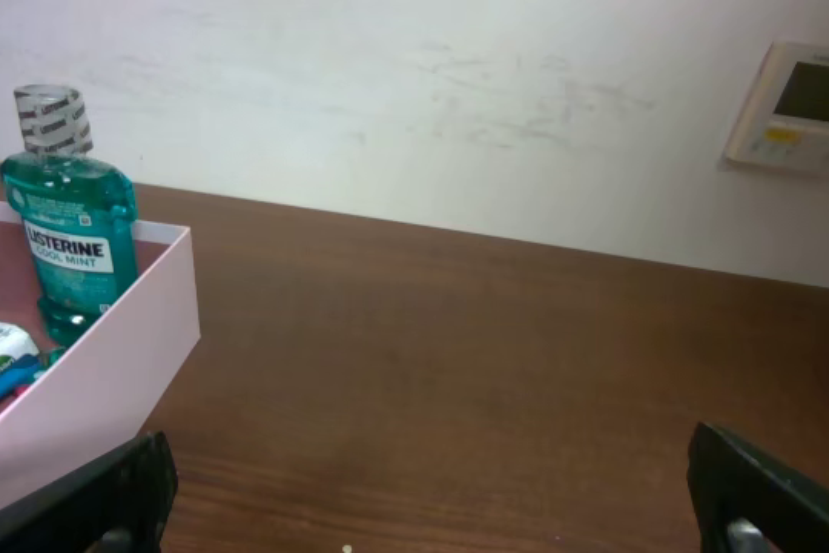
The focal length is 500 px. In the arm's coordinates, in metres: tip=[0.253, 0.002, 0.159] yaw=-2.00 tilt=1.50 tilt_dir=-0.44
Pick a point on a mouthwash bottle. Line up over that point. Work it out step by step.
Mouthwash bottle: pixel (68, 191)
Going straight down, the gripper lands: below the picture
Offset right in the picture: about -0.195 m
Offset up in the picture: about 0.203 m
Picture right, in the arm's axes = (cos(yaw), sin(yaw)) = (cos(-2.00), sin(-2.00)) = (-0.416, -0.909)
Picture up, in the arm's axes = (-sin(yaw), cos(yaw)) = (0.909, -0.416)
Move = offset right * picture right + offset up * picture up = -0.195 * (-0.416, -0.909) + 0.203 * (0.909, -0.416) = (0.266, 0.093) m
Target = tip + move = (0.253, 0.002) + (0.266, 0.093) = (0.519, 0.095) m
Distance to move = sqrt(0.266^2 + 0.093^2) = 0.282 m
Already lined up (within 0.02 m)? 0.282 >= 0.02, so no
